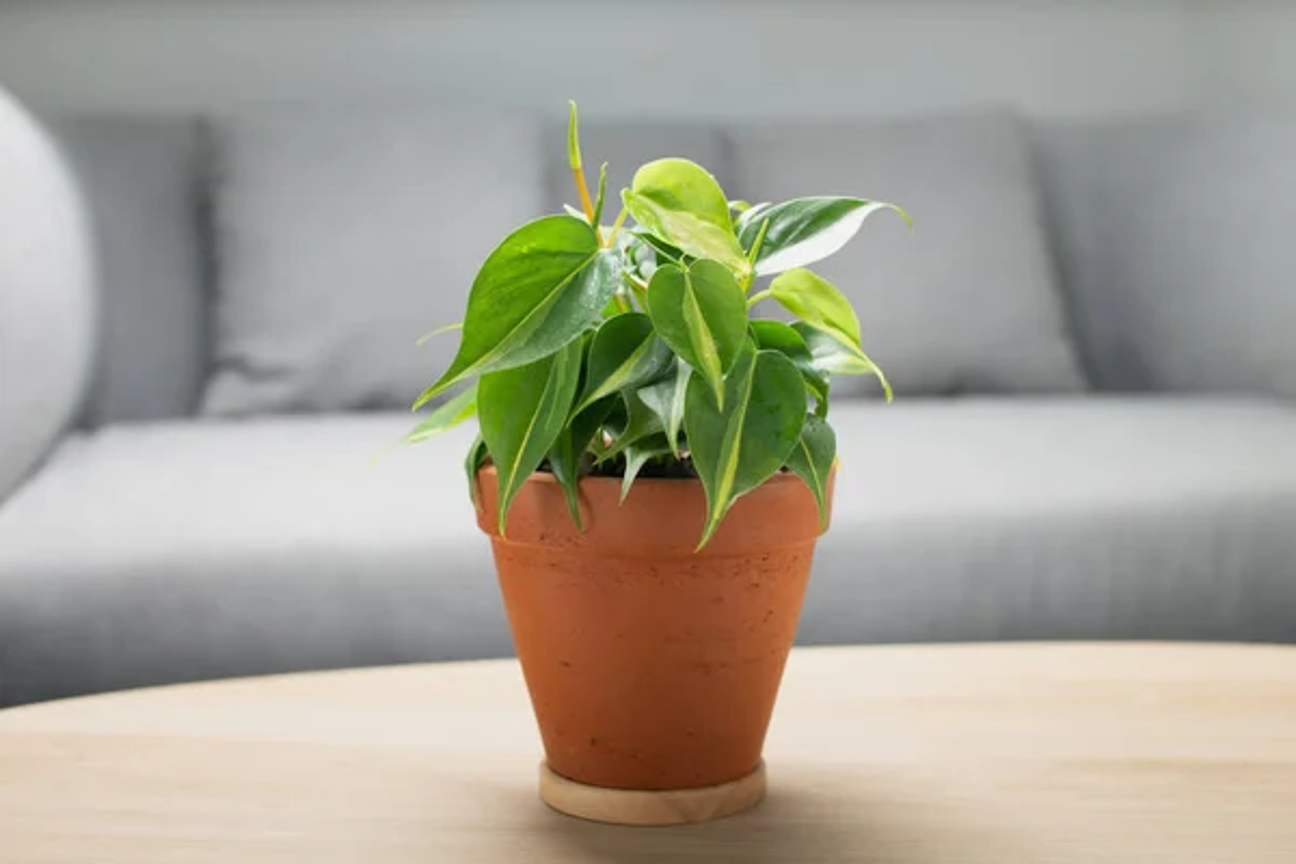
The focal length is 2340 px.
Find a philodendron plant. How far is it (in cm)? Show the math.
Position in the image: (657, 342)
Edge pixels: (415, 402), (903, 217)
Size in the image = sqrt((903 - 415)**2 + (402 - 217)**2) = 522 px
Real size ~ 18.3 cm
Distance from the camera = focal length * real size / size in the image = 2340 * 18.3 / 522 = 82.0 cm
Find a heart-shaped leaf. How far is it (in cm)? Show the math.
Position in the image: (744, 428)
Edge pixels: (698, 547), (778, 353)
Size in the image = sqrt((778 - 698)**2 + (547 - 353)**2) = 210 px
Real size ~ 7.3 cm
Distance from the camera = focal length * real size / size in the image = 2340 * 7.3 / 210 = 81.3 cm
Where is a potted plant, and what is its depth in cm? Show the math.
Position in the image: (653, 474)
Edge pixels: (640, 817), (666, 163)
Size in the image = sqrt((666 - 640)**2 + (817 - 163)**2) = 655 px
Real size ~ 23.4 cm
Distance from the camera = focal length * real size / size in the image = 2340 * 23.4 / 655 = 83.6 cm
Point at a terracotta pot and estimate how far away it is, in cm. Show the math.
Position in the image: (651, 623)
Edge pixels: (603, 480), (703, 783)
Size in the image = sqrt((703 - 603)**2 + (783 - 480)**2) = 319 px
Real size ~ 11.5 cm
Distance from the camera = focal length * real size / size in the image = 2340 * 11.5 / 319 = 84.4 cm
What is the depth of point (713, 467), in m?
0.801
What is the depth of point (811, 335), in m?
0.877
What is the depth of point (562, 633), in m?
0.848
